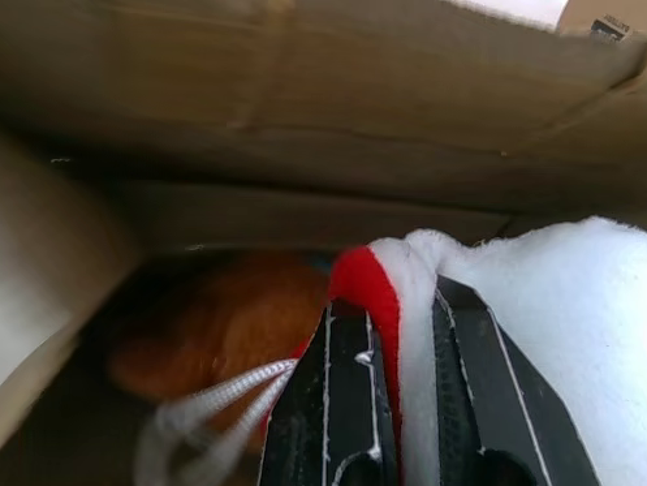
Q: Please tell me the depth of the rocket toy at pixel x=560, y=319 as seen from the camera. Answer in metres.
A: About 0.090 metres from the camera.
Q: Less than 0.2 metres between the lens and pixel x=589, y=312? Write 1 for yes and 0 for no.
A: 1
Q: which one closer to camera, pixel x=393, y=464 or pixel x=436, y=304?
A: The nearer one is pixel x=393, y=464.
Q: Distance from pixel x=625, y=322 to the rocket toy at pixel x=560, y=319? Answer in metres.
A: Estimated: 0.011 metres.
